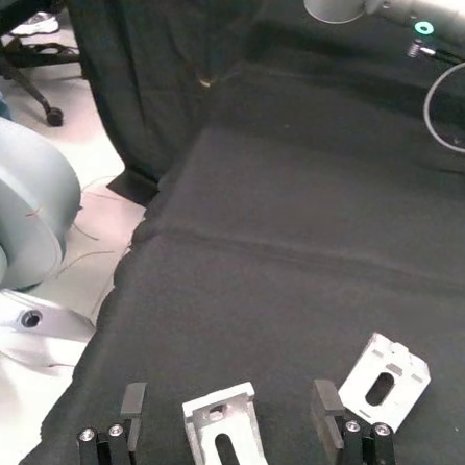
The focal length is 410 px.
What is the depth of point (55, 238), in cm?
35.1
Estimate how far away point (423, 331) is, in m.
0.266
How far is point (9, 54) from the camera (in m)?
1.866
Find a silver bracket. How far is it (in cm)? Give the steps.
Pixel: (224, 412)
Endpoints: (190, 444), (259, 429)
Span in pixels = sqrt((259 - 190)^2 + (444 - 429)^2) = 71 px
Actual span: about 3.5 cm
Depth = focal length * actual span / span in pixels = 410 * 3.5 / 71 = 20.2 cm
